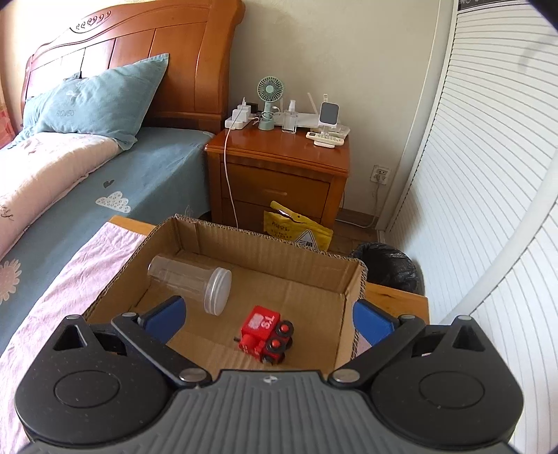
> Can you tell me which is farther away, pixel (x=347, y=101) or pixel (x=265, y=298)?
pixel (x=347, y=101)
> distance camera pixel (x=173, y=307)
11.4 centimetres
> What's the range from the camera to pixel (x=402, y=166)?
104.3 centimetres
> Give me the depth of pixel (x=234, y=260).
33.7 centimetres
> Determine whether pixel (x=357, y=60) is positioned at a distance of less than 200 centimetres from the camera. Yes or no?
yes
> Give the depth of pixel (x=182, y=302) relative to the camera.
12.3 centimetres
